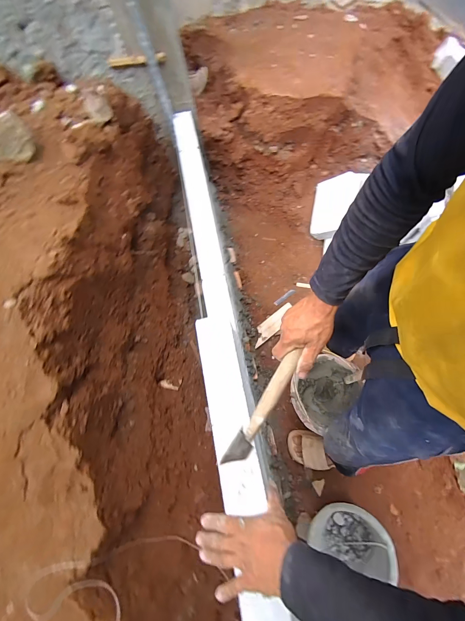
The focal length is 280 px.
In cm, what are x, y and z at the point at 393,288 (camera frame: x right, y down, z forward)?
(26.0, -3.8, 41.6)

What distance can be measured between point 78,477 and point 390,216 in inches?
33.93

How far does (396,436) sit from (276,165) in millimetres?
1301

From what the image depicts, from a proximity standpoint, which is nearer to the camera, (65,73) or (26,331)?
(26,331)

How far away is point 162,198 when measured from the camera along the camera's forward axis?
1.35m

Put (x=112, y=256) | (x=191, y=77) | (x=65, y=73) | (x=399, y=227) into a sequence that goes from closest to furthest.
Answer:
(x=399, y=227)
(x=112, y=256)
(x=65, y=73)
(x=191, y=77)

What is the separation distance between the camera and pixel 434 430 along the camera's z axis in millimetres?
415

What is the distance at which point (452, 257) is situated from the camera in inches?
9.22

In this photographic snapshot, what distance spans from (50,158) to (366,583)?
116.6 centimetres

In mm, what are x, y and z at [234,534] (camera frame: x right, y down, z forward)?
(9, 365, 482)

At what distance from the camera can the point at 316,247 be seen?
142.8cm

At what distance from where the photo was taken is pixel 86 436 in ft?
2.68

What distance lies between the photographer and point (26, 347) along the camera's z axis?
677 millimetres

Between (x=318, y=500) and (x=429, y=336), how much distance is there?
101.5 centimetres

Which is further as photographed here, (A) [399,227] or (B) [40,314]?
(B) [40,314]

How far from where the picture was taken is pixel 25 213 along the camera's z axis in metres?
0.76

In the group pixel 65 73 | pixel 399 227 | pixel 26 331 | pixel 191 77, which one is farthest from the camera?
pixel 191 77

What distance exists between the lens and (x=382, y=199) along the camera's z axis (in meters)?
0.33

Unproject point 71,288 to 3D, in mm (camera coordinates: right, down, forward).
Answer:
(-394, -63, 729)

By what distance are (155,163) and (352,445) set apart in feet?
4.52

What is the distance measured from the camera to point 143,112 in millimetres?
1179

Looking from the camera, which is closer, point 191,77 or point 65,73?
point 65,73

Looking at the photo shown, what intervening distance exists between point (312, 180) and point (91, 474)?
153.4 cm
